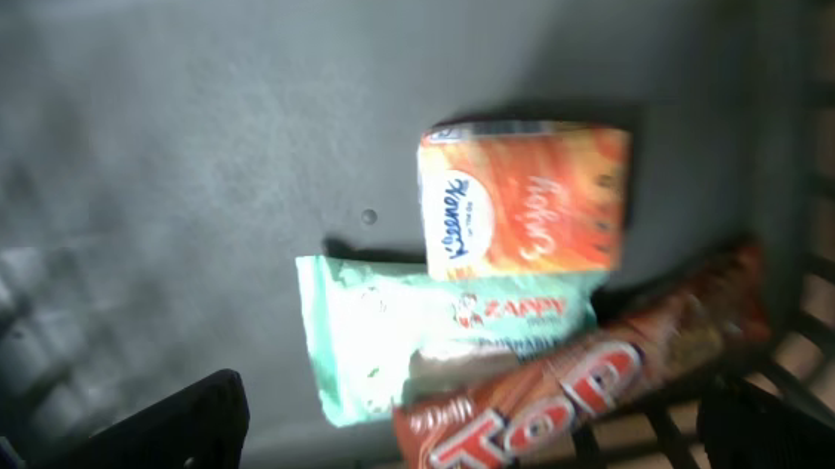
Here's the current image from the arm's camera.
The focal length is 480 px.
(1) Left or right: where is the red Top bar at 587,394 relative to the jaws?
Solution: Right.
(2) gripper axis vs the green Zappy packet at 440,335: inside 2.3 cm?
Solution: No.
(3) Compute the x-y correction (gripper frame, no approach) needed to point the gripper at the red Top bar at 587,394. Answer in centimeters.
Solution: 4.6 cm right, then 6.8 cm down.
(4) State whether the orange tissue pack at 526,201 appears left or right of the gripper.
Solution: Right.
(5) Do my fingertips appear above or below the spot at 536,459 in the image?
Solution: Above.
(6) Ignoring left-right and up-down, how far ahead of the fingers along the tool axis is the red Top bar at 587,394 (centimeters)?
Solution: 7.0 cm.
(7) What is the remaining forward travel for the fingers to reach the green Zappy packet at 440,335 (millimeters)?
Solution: 85 mm.
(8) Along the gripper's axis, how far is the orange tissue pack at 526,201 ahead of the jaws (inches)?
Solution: 3.1 in.
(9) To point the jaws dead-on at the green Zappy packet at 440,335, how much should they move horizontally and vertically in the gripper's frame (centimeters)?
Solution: 1.2 cm left, then 5.1 cm down.
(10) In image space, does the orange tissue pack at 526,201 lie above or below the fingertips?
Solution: Above.
